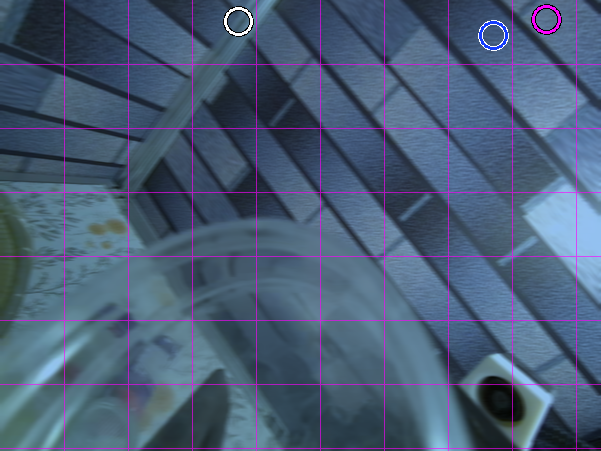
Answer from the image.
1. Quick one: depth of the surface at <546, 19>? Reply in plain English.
Depth: 406 millimeters.
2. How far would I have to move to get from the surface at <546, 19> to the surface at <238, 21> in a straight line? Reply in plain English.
Approximately 567 millimeters.
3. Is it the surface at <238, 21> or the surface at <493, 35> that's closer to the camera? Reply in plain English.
The surface at <493, 35> is nearer the lens.
